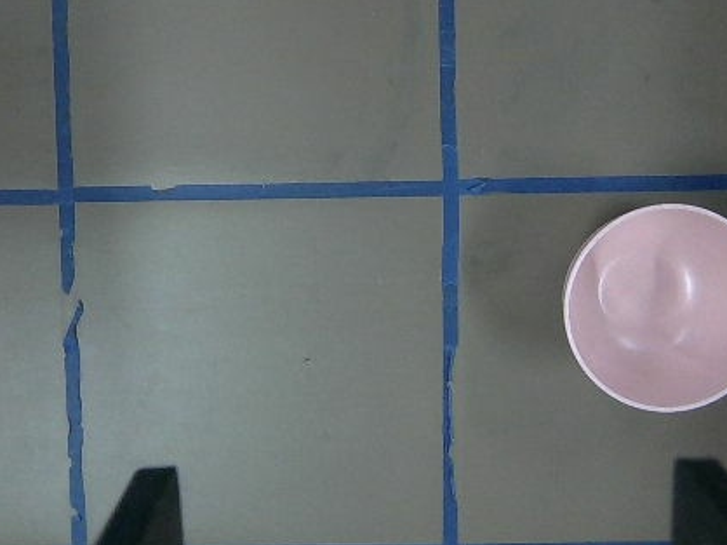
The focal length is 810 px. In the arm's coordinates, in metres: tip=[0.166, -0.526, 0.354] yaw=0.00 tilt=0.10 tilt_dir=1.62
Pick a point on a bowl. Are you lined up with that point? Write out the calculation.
Bowl: pixel (668, 296)
Going straight down, the gripper lands at: (389, 278)
Offset right in the picture ≈ 0.176 m
Offset up in the picture ≈ -0.014 m
Picture right, in the arm's axes = (cos(yaw), sin(yaw)) = (cos(0.00), sin(0.00)) = (1.000, 0.000)
Picture up, in the arm's axes = (-sin(yaw), cos(yaw)) = (0.000, 1.000)
Move = offset right · picture right + offset up · picture up = 0.176 · (1.000, 0.000) + (-0.014) · (0.000, 1.000) = (0.176, -0.014) m
New position = tip + move = (0.166, -0.526) + (0.176, -0.014) = (0.342, -0.540) m
Length of the move = √(0.176² + (-0.014)²) = 0.177 m
Lined up (within 0.02 m)? 0.177 ≥ 0.02, so no
